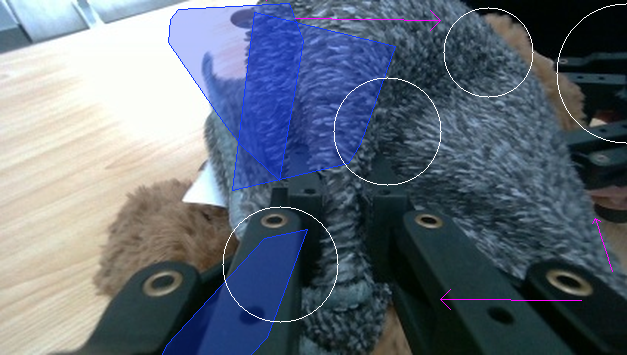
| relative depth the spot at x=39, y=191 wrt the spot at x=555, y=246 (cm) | 14.1 |
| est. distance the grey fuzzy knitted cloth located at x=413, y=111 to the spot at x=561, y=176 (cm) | 5.7 |
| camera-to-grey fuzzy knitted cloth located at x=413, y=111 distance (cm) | 12.6 |
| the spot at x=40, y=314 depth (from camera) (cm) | 19.3 |
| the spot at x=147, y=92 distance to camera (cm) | 31.5 |
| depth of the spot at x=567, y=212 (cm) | 10.5 |
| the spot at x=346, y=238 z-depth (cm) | 9.0 |
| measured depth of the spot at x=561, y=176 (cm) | 11.5 |
